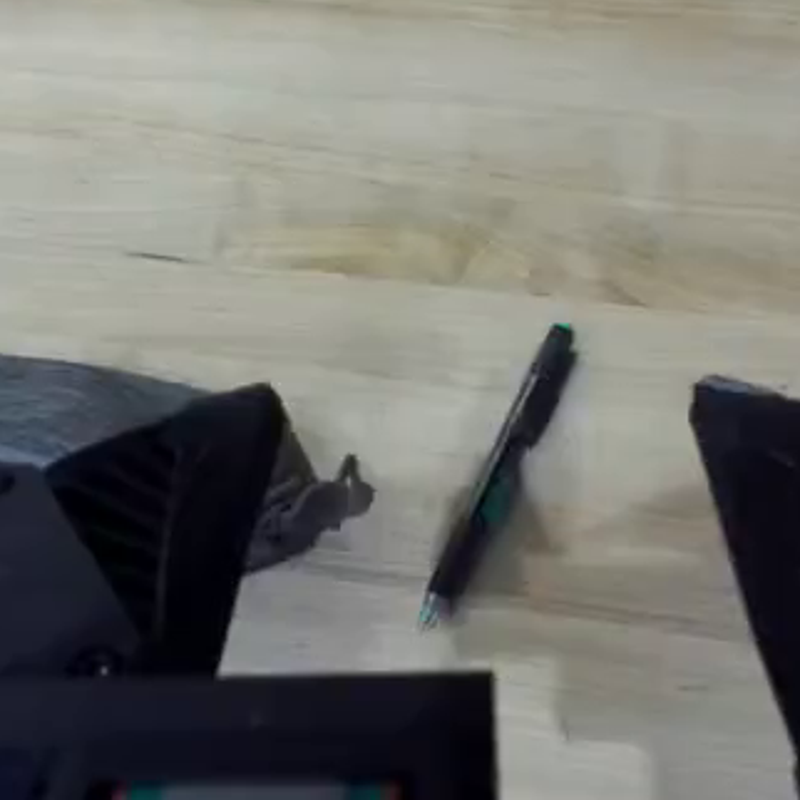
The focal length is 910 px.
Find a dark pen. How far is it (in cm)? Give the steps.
Position in the image: (503, 470)
Opposite edges: (430, 627), (572, 332)
Span in the image = √((572 − 430)² + (627 − 332)²) = 327 px
Actual span ≈ 14.0 cm
Distance from the camera = focal length × actual span ÷ span in the image = 910 × 14.0 ÷ 327 = 39.0 cm
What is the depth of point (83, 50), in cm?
47.2
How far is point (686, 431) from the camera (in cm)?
39.2
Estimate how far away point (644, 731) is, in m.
0.368
